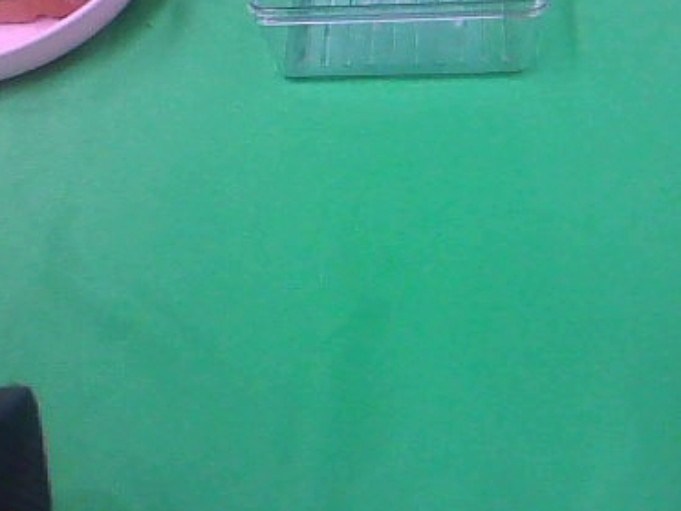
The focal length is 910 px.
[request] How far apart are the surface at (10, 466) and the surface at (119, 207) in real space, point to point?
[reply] ~299 mm.
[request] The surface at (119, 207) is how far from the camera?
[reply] ~401 mm.
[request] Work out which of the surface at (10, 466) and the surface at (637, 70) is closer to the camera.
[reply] The surface at (10, 466).
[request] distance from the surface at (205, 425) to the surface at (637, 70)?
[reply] ~244 mm.
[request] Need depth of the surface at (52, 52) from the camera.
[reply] ~438 mm.
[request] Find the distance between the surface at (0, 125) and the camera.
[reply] ~434 mm.
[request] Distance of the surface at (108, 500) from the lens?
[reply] ~335 mm.
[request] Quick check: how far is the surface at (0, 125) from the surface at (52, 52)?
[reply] ~42 mm.
